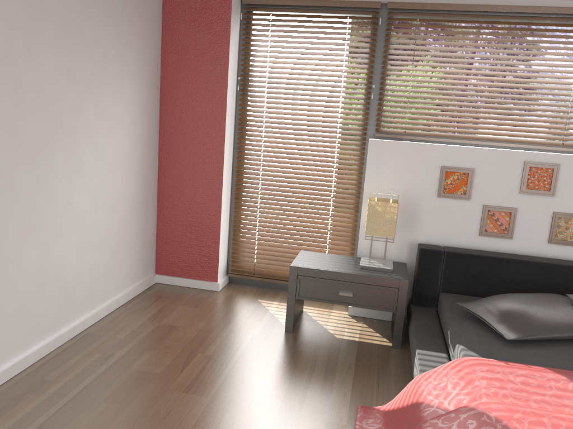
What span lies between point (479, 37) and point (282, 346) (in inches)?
93.3

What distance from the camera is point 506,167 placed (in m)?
3.06

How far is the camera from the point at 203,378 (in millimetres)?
2440

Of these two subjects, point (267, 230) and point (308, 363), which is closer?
point (308, 363)

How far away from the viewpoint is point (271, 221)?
372 centimetres

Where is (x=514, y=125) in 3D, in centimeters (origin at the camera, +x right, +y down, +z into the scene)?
(150, -58, 326)

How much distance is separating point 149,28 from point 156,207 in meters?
1.24

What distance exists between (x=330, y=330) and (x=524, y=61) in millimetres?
2162

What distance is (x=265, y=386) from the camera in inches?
94.7

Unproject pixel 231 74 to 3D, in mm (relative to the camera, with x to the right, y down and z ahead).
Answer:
(-383, -985, 3486)

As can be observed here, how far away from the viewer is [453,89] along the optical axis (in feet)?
10.8

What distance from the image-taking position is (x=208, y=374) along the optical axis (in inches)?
97.6

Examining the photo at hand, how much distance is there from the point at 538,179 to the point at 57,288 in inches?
112

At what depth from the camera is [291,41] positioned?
3.47 m

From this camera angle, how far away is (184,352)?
8.84 feet

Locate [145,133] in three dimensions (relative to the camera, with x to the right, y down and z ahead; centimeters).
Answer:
(-96, -56, 338)

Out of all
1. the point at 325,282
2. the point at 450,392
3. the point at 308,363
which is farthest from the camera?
the point at 325,282

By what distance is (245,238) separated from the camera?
377 centimetres

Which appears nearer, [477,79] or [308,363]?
[308,363]

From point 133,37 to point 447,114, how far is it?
2.10 metres

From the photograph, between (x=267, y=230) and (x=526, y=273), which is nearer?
(x=526, y=273)

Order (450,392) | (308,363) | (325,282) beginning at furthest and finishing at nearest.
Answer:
(325,282)
(308,363)
(450,392)

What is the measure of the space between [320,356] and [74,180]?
1.65 m
